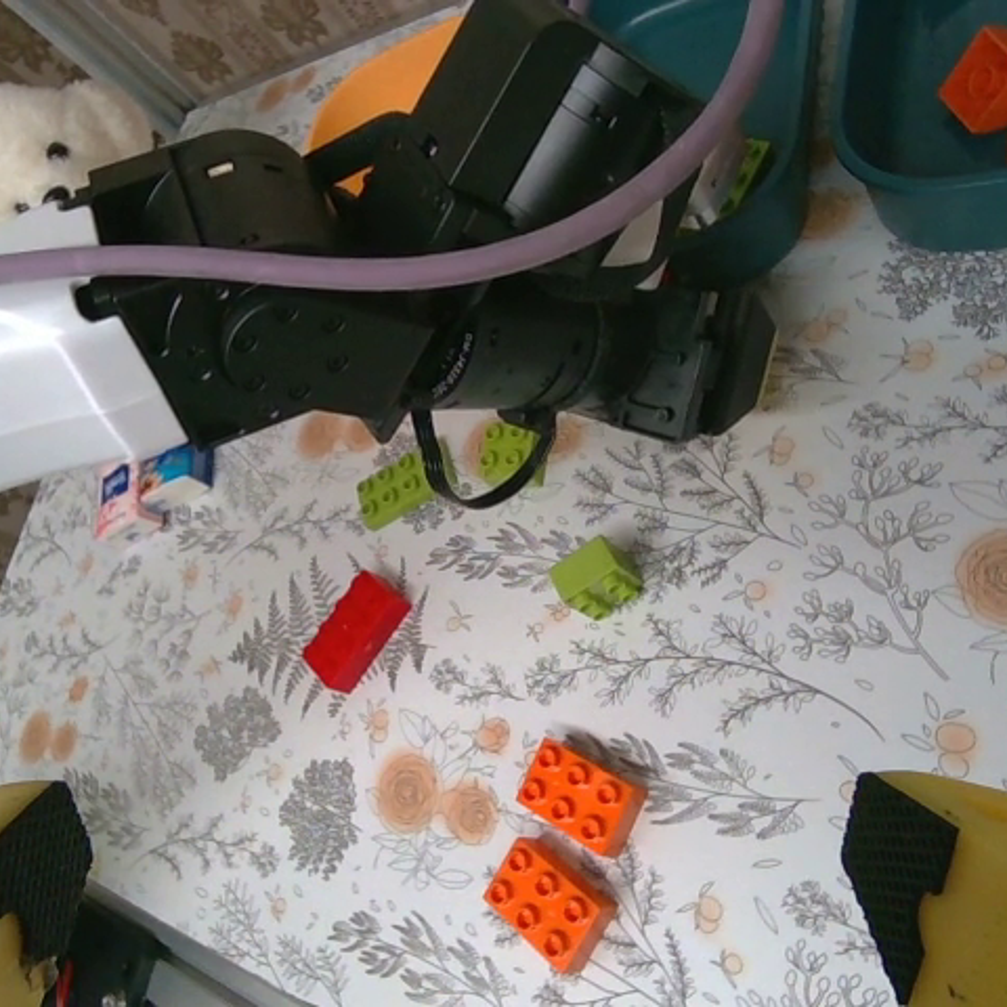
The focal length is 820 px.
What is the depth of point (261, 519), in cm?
56.7
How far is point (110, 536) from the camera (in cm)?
62.3
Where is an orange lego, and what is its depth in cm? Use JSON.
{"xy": [538, 892], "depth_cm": 34.5}
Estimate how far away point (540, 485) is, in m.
0.45
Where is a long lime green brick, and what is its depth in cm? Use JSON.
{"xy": [598, 577], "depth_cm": 37.1}
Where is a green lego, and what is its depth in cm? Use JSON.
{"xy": [504, 450], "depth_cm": 44.3}
